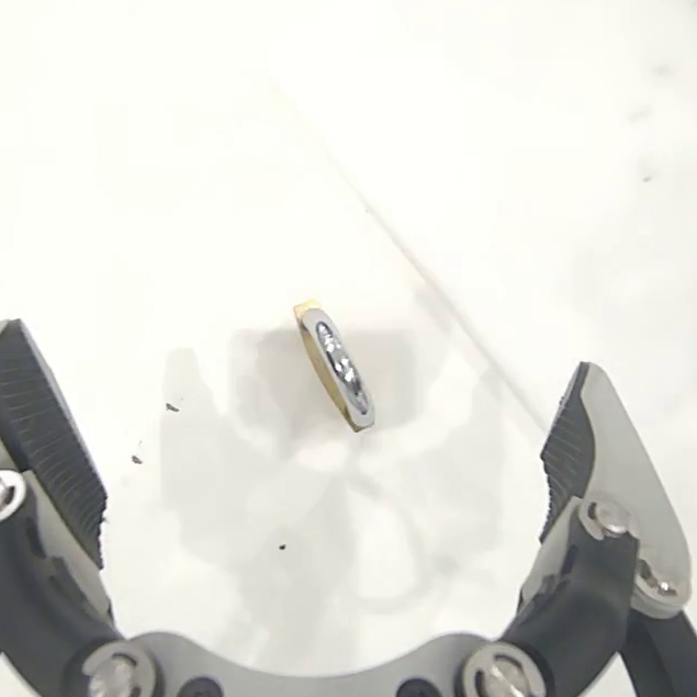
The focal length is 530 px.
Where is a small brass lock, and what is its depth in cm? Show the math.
Location: (341, 372)
Edges: (303, 303), (366, 428)
Size in pixels = sqrt((366 - 303)^2 + (428 - 303)^2) = 140 px
Physical size: about 5.1 cm
Depth = focal length * physical size / size in pixels = 530 * 5.1 / 140 = 19.3 cm
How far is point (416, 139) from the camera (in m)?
0.199
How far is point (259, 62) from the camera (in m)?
0.197
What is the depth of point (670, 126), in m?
0.200
